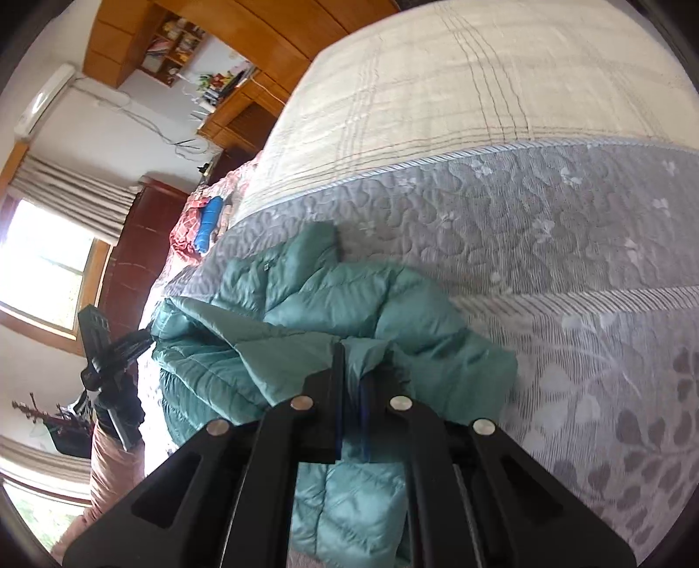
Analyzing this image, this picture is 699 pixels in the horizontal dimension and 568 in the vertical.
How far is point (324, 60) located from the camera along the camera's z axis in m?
0.548

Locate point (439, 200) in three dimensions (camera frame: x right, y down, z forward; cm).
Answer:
(8.1, -7.7, 22.4)

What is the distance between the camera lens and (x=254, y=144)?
7.479ft

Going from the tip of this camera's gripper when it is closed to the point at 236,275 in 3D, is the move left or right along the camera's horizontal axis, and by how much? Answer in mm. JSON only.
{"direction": "left", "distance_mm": 157}

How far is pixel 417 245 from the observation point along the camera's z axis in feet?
0.733

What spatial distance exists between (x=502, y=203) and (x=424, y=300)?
0.347 ft

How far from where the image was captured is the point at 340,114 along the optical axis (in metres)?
0.376

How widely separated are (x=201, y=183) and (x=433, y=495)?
269.5 centimetres

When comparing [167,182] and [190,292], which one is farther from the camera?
[167,182]

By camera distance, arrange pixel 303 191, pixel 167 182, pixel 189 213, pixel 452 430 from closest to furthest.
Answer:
pixel 452 430, pixel 303 191, pixel 189 213, pixel 167 182

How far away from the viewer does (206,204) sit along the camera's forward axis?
128.2 centimetres

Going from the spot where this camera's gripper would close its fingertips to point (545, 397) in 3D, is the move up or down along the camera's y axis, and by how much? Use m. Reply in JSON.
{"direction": "down", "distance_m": 0.037}

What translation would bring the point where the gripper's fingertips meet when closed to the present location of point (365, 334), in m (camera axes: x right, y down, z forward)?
(0.012, 0.001, 0.077)

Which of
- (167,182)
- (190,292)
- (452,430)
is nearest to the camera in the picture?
(452,430)

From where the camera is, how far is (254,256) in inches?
13.84

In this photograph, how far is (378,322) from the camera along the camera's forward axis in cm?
20.2

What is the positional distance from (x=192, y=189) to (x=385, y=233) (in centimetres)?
270.6

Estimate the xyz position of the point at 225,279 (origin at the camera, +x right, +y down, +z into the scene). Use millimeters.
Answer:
(-181, -10, 364)

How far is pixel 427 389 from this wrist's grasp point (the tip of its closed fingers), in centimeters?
5.6

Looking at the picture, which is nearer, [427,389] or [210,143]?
[427,389]

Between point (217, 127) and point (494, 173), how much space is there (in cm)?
268.8

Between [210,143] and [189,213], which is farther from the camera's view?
[210,143]

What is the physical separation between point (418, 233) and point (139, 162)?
278.1 centimetres

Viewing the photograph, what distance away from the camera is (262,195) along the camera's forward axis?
0.433m

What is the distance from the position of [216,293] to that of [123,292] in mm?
2162

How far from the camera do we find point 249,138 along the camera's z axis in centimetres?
223.4

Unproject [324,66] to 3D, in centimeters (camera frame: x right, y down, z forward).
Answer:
(-6.5, -57.5, 52.6)
